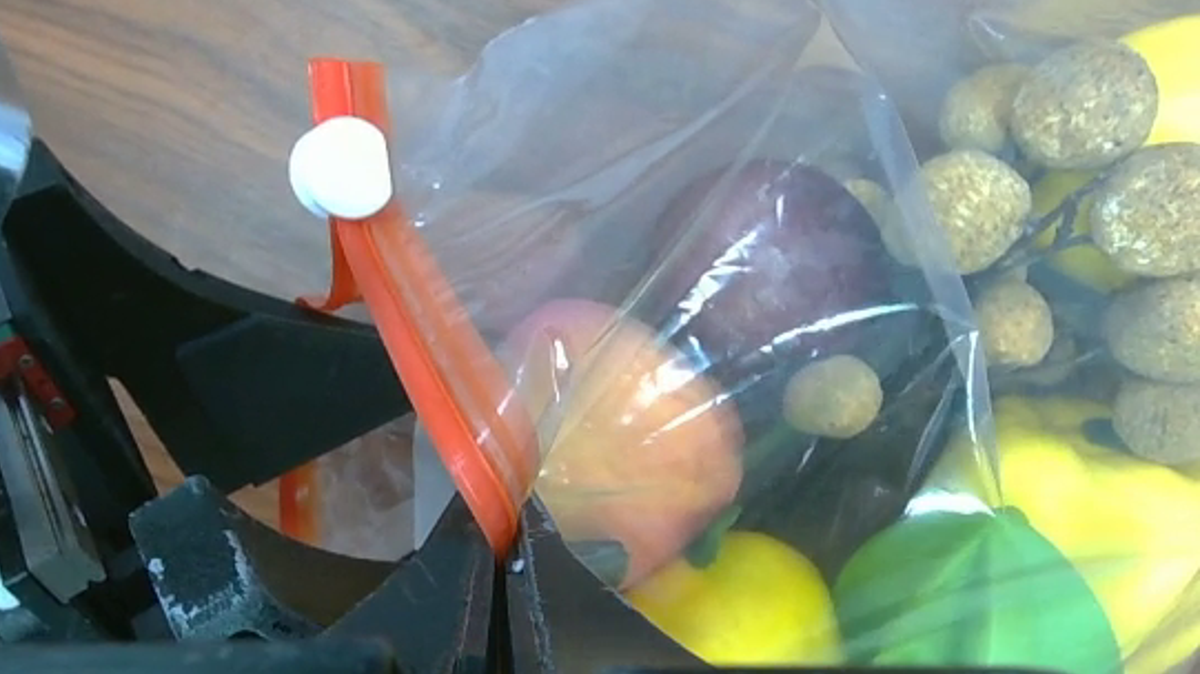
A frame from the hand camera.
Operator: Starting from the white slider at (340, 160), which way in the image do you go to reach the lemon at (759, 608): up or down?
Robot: down
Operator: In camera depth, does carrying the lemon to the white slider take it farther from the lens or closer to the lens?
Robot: closer
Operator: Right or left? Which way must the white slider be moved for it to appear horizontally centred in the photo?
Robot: right
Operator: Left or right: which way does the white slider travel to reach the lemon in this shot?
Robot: right
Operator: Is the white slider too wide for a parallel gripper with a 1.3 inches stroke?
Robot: No
